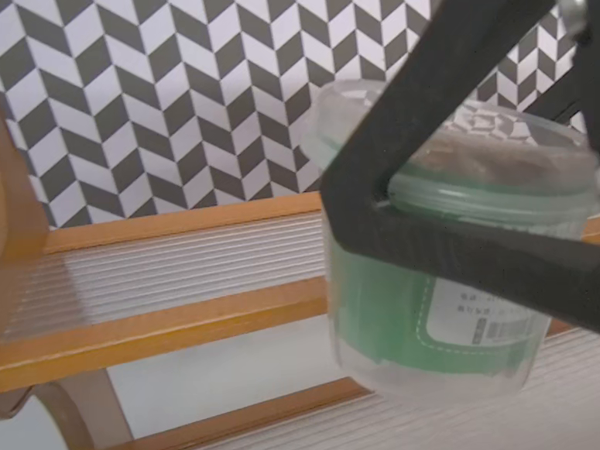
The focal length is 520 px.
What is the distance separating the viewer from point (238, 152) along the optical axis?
0.558 metres

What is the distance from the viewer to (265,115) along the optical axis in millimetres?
553

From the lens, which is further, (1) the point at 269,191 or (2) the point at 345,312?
(1) the point at 269,191

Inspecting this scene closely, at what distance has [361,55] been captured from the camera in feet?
1.811

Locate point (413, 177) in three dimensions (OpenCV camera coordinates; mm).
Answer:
(25, -9, 112)

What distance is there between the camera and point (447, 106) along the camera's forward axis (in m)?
0.093

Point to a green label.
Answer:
(442, 294)

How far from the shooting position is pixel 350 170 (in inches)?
4.56

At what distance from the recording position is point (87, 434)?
0.304m

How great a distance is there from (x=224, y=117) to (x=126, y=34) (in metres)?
0.093

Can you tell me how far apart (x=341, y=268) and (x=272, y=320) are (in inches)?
3.81

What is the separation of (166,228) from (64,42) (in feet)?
0.810

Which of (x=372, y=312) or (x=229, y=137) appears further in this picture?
(x=229, y=137)

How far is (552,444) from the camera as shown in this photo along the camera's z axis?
0.309m

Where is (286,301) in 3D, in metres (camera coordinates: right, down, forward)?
(-0.004, 0.032, 0.229)

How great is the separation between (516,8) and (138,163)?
1.635 ft

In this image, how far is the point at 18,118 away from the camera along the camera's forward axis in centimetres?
52.3

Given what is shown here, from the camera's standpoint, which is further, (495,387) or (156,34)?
(156,34)
